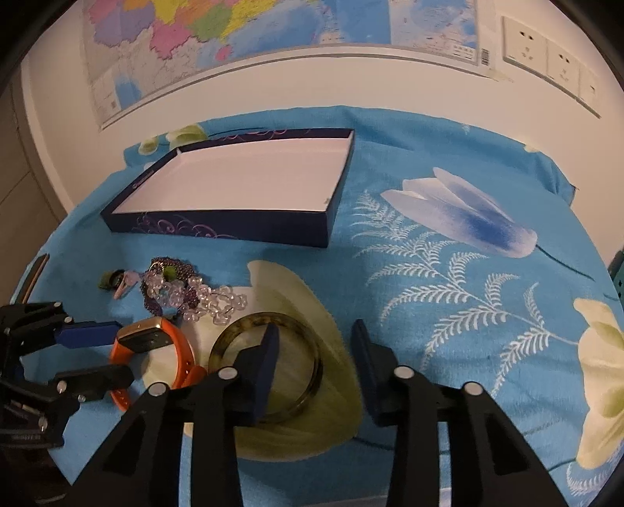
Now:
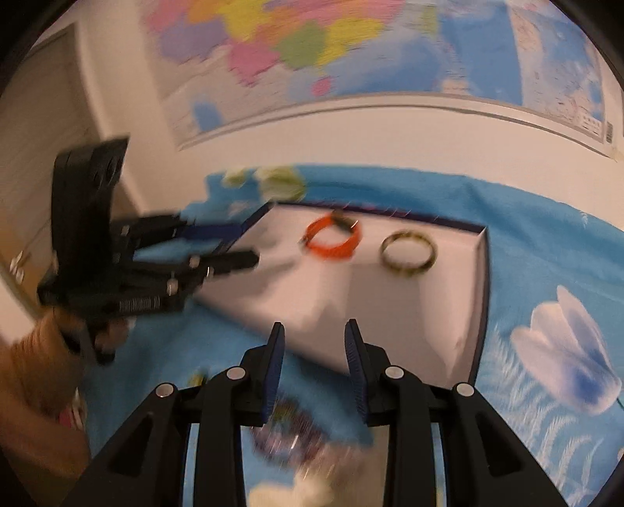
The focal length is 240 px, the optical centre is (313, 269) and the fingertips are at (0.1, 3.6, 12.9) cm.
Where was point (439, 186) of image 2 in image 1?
[318, 115]
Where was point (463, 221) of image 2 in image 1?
[331, 129]
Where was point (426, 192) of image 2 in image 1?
[306, 122]
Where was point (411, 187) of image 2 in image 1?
[293, 120]
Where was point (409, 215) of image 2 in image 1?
[285, 134]
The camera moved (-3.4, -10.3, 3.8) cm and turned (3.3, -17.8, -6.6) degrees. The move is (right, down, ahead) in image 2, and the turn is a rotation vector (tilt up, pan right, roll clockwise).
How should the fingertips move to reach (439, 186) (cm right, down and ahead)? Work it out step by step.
In image 1: (318, 115)
Lens distortion: too large to triangulate
Depth by eye ≈ 27.3 cm
Right of the camera ≈ 16.7 cm
Down from the camera ≈ -11.1 cm
Offset = (right, down, depth) - fingertips = (16.7, -11.1, 27.3) - (0.1, 3.6, 12.9) = (16.6, -14.7, 14.4) cm
If I closed now, would that point be between the fingertips? no
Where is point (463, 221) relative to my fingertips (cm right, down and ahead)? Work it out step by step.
In image 1: (331, 129)
Lens distortion: too large to triangulate
Depth by eye ≈ 21.5 cm
Right of the camera ≈ 15.9 cm
Down from the camera ≈ -5.1 cm
Offset = (right, down, depth) - fingertips = (15.9, -5.1, 21.5) - (0.1, 3.6, 12.9) = (15.8, -8.7, 8.6) cm
If I closed now, would that point be between the fingertips? no
